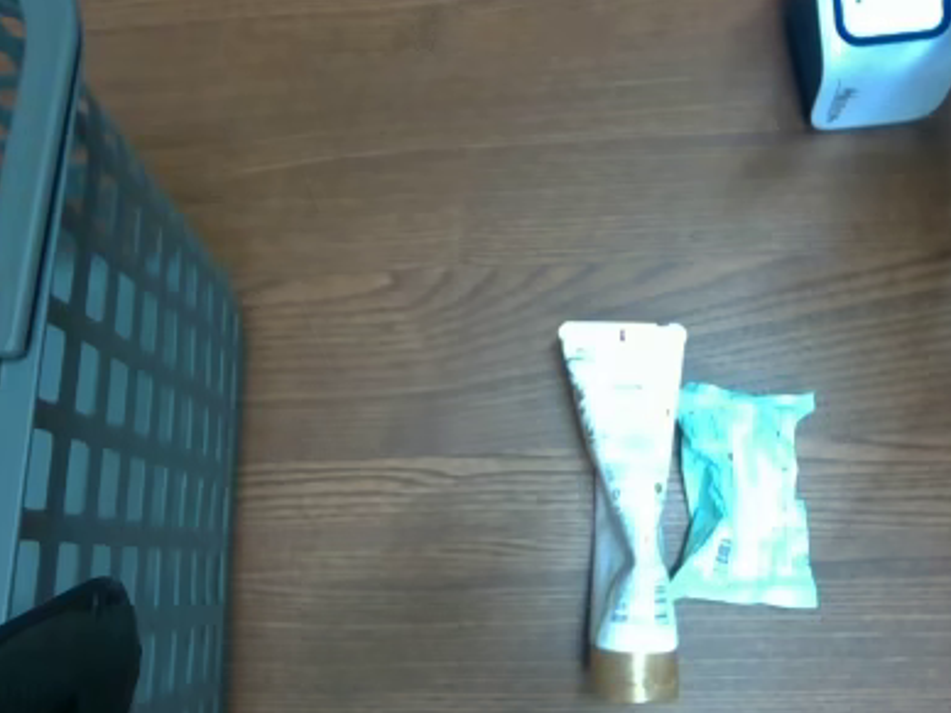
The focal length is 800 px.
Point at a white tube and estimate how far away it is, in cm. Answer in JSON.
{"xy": [621, 354], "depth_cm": 47.2}
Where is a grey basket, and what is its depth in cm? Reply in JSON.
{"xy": [1, 336], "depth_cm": 22.7}
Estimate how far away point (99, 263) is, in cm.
30.7
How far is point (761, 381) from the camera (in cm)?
49.7
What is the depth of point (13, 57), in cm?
32.9
